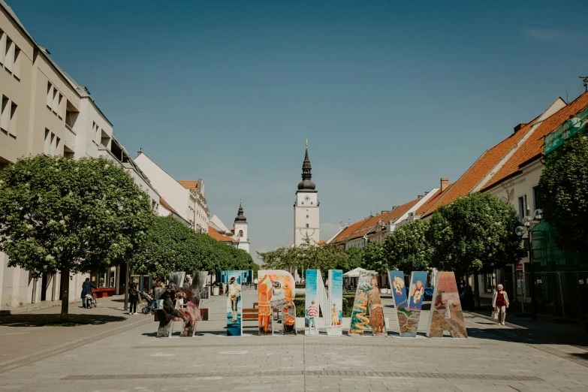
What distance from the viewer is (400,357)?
561 inches

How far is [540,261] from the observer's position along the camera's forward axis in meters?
29.2

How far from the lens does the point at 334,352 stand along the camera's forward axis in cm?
1498

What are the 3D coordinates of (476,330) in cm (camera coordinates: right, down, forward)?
(712, 523, 2158)

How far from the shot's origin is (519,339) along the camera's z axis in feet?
60.8

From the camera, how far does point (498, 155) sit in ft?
159

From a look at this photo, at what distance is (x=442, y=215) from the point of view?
32625mm

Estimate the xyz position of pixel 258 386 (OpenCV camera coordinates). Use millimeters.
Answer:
(-659, 3553, 10328)

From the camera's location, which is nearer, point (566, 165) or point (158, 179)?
point (566, 165)

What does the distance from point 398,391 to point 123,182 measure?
53.3 ft

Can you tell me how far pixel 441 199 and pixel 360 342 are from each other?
44.7m

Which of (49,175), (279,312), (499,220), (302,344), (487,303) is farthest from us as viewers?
(487,303)

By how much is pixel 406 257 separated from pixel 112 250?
30.8 m

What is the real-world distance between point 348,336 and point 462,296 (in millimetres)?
17043

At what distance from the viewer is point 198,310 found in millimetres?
19406

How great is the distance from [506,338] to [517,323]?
583cm

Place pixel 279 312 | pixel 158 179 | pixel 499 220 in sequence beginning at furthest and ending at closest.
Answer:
pixel 158 179
pixel 499 220
pixel 279 312

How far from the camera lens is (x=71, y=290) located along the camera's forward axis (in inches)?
1485

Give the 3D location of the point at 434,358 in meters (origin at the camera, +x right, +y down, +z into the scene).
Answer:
(3.56, 4.12, 14.04)

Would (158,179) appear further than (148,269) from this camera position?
Yes

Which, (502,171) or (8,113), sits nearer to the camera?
(8,113)

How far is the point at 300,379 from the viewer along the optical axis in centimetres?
1096

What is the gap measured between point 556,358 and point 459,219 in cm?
1742
